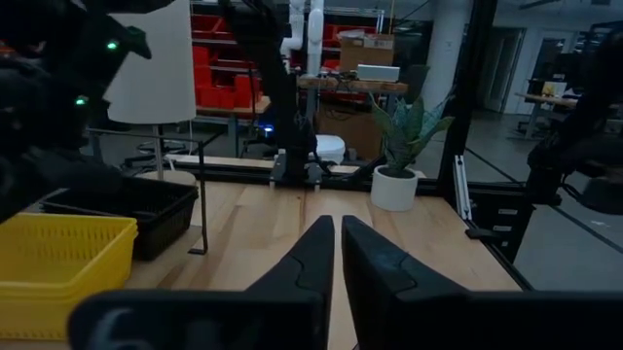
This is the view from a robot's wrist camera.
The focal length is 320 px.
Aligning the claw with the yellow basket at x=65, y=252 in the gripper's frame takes 30.7 cm to the left and 15.5 cm down.
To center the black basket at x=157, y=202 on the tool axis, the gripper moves 24.3 cm to the left and 13.7 cm down.
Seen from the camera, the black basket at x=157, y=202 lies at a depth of 46.4 cm.
